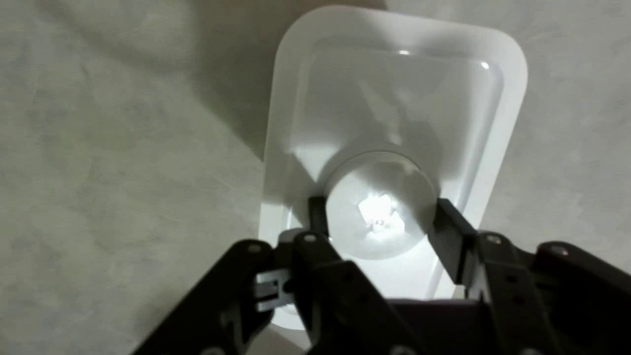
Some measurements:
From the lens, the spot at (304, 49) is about 5.7 inches away.
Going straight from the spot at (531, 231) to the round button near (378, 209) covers 11.6 inches.
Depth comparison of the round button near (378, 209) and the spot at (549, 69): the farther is the spot at (549, 69).
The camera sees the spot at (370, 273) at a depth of 7.3 inches.
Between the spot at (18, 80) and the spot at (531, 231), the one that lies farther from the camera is the spot at (531, 231).
